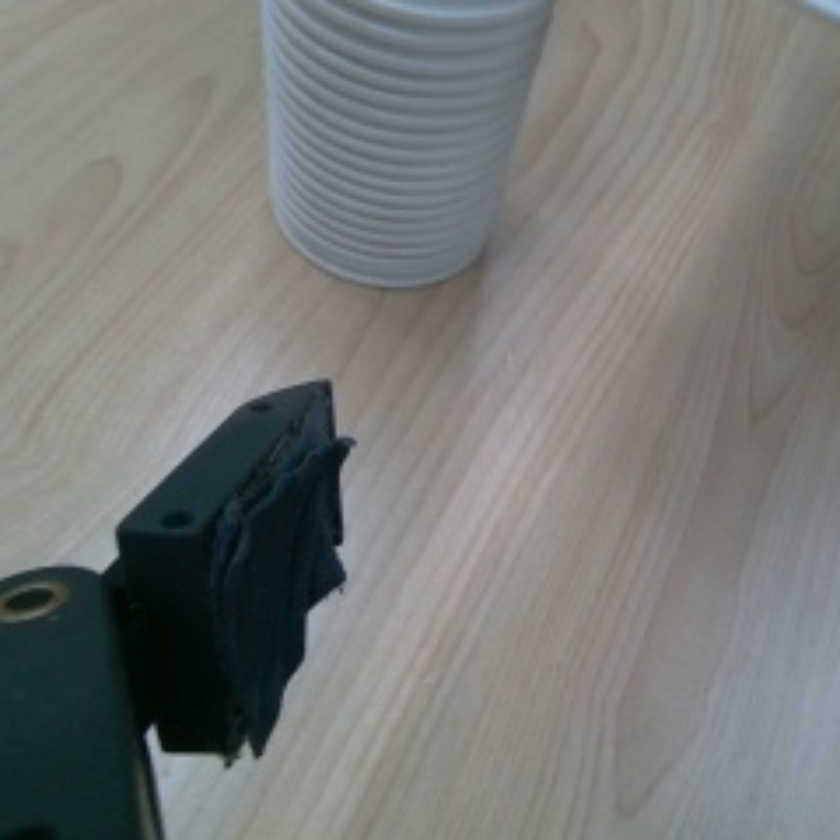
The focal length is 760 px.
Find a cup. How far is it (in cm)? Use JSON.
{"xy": [397, 75], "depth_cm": 17.4}
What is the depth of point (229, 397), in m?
0.210
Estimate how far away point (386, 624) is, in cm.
19.0
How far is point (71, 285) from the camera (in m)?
0.216
